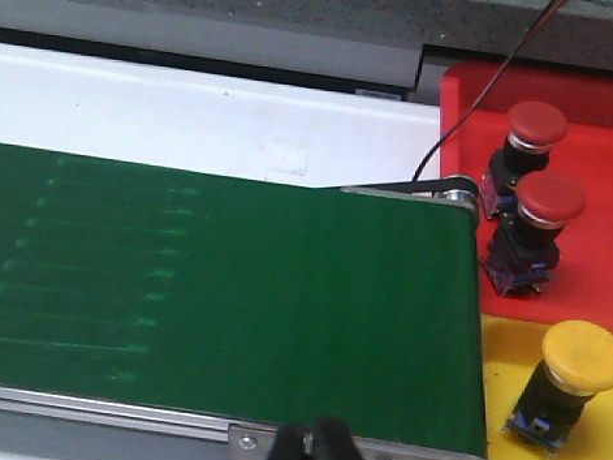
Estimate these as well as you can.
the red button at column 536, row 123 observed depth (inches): 16
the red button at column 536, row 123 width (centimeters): 3
